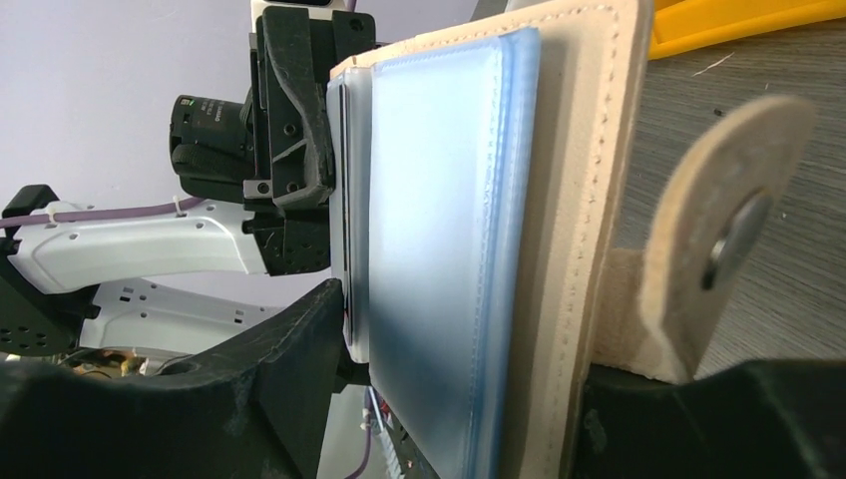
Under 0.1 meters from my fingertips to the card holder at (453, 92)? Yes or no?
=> yes
